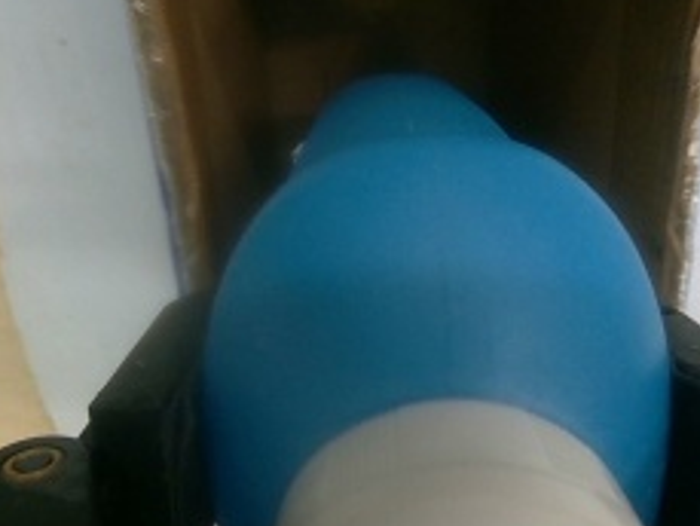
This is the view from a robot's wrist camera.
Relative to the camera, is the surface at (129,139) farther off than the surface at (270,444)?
yes

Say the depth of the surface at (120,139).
29.2 cm

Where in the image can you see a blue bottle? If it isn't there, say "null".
(435,304)

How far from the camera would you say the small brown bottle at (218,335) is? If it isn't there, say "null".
null

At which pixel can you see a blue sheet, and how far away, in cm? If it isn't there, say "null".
null

